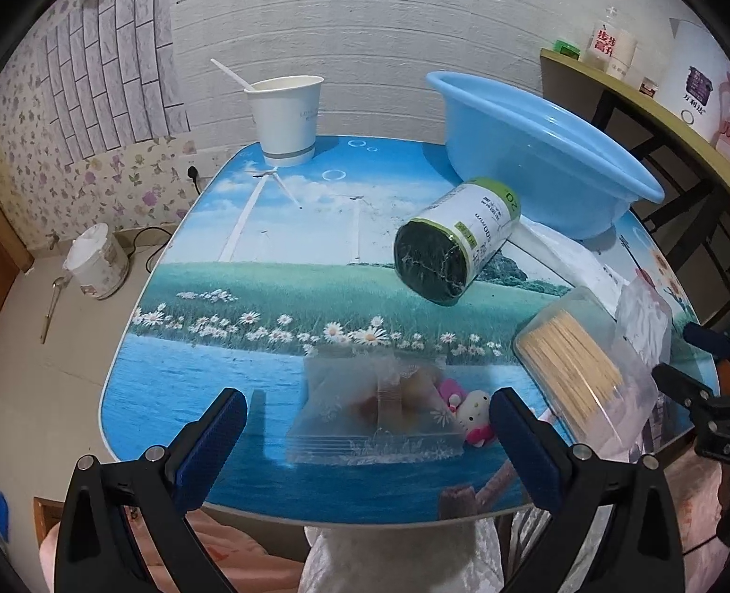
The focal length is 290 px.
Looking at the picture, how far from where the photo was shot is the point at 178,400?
119 mm

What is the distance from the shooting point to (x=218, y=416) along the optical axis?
8.2 cm

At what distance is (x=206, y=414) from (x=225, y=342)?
6.6 centimetres

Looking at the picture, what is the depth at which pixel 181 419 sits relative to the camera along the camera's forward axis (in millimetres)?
114

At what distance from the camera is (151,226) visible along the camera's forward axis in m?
0.864

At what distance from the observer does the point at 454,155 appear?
232 mm

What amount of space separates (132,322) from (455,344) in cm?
19.9

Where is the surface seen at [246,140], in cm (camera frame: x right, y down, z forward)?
(-31.8, -42.1, 65.4)

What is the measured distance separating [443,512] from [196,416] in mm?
123

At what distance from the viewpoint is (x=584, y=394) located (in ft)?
0.392

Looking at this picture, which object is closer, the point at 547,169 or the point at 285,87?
the point at 547,169

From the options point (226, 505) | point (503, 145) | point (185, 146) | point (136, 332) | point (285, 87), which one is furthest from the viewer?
point (185, 146)

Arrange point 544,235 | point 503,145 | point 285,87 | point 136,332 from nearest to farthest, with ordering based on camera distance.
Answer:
point 136,332 < point 503,145 < point 544,235 < point 285,87

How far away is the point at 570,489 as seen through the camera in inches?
1.87

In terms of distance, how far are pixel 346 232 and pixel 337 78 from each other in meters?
0.573

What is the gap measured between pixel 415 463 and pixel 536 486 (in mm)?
60

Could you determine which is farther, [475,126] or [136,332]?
[475,126]

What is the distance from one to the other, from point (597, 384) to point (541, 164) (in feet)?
0.481

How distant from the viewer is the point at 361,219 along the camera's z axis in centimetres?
20.7

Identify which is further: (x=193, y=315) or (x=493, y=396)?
(x=193, y=315)

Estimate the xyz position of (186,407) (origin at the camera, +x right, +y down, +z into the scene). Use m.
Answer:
(-0.089, 0.054, 0.118)

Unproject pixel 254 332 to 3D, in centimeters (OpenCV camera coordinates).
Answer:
(-5.9, 1.9, 14.6)

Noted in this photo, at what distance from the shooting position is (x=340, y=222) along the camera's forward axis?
8.04 inches
